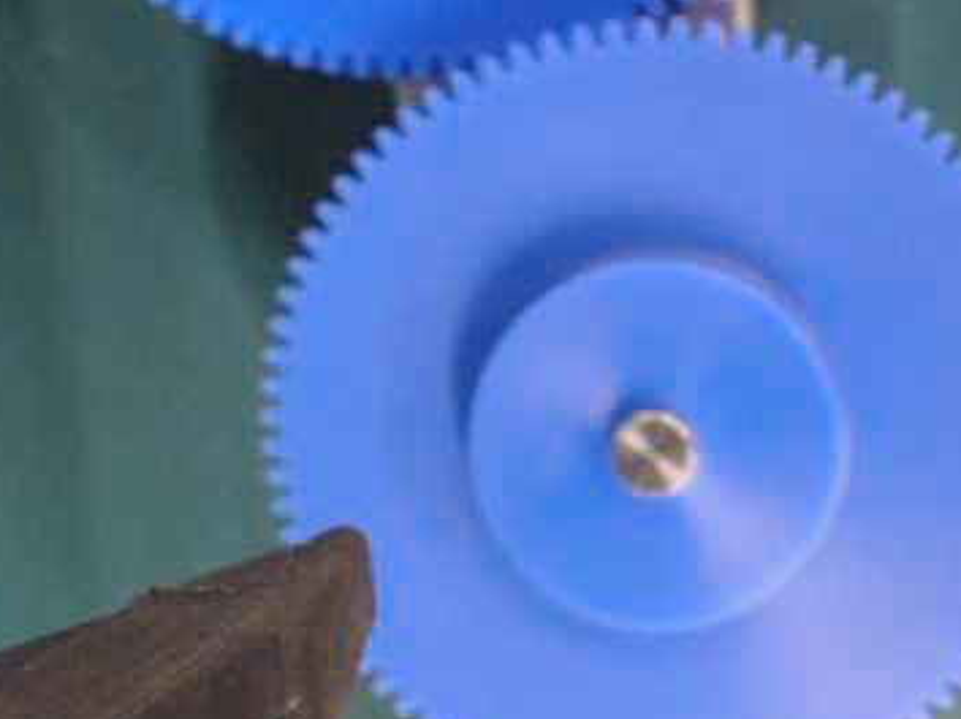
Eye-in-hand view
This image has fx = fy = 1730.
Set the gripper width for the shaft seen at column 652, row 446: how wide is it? 12 mm
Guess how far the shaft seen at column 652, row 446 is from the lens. 246 mm
